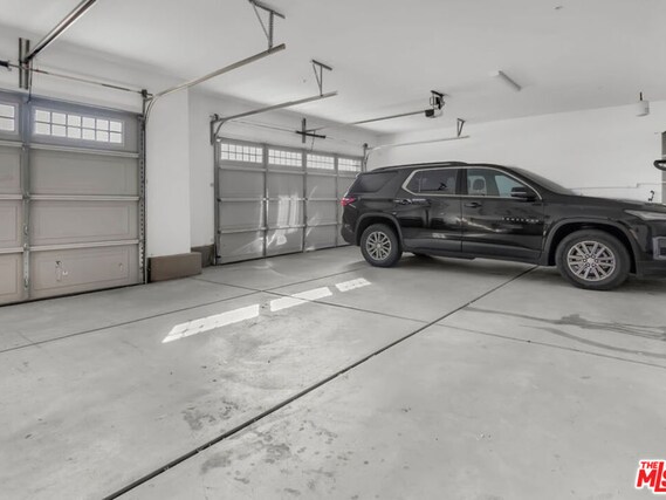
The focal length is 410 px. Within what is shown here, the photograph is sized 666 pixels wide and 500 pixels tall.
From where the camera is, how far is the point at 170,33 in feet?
14.2

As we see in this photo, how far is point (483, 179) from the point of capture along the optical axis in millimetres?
5669

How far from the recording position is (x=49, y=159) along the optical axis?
453 cm

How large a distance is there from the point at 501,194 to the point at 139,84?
16.5ft

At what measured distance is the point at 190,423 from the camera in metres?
1.95

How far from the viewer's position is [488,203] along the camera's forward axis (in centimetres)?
557

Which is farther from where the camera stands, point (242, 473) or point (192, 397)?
point (192, 397)

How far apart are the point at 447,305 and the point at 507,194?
2069mm

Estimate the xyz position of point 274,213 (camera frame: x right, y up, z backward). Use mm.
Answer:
(-1195, 736, -8193)

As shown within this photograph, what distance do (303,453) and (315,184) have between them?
785cm

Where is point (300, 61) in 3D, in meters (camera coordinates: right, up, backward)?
(-0.44, 2.47, -5.31)

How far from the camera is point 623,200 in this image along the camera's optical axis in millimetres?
4845

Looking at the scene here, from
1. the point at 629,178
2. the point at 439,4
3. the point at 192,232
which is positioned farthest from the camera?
the point at 629,178

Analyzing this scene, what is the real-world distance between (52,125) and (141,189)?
1.21 metres

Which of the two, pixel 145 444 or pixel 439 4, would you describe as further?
pixel 439 4

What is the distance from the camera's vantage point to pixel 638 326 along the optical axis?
3570mm

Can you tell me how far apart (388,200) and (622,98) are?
4851 mm

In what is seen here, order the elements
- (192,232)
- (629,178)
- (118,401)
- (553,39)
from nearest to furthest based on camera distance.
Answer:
(118,401), (553,39), (192,232), (629,178)

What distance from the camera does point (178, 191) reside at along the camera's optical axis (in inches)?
229

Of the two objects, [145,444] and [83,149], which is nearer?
[145,444]

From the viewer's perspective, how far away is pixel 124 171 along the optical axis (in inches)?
205

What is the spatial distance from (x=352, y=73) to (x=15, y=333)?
507 centimetres

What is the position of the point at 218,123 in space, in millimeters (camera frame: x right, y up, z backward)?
(-1988, 2184, -6938)
